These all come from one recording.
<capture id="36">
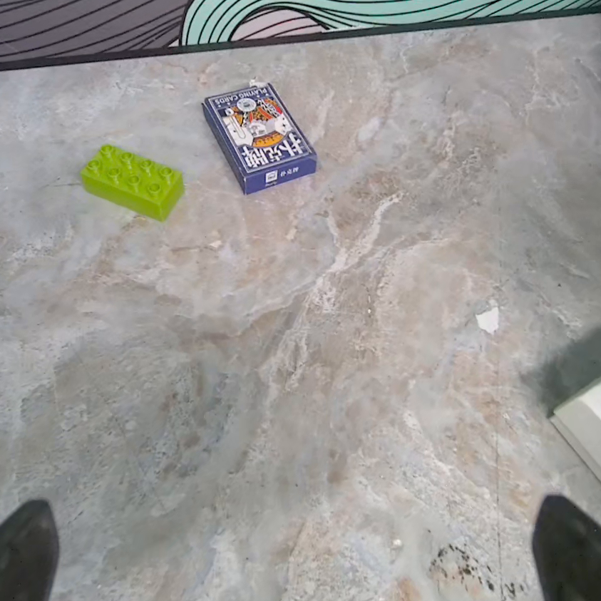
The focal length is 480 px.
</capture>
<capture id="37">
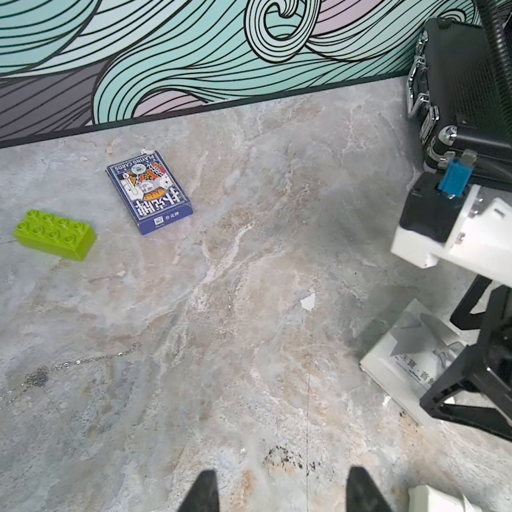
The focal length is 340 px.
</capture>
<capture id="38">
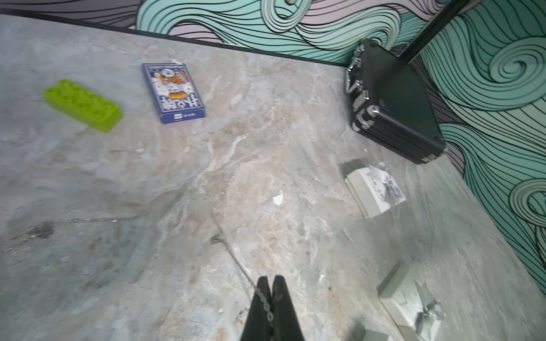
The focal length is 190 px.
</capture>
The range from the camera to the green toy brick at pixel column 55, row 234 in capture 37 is 33.0 centimeters.
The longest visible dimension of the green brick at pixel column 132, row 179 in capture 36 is 6.8 centimeters.
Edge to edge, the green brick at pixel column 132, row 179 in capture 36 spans 3.6 centimeters.
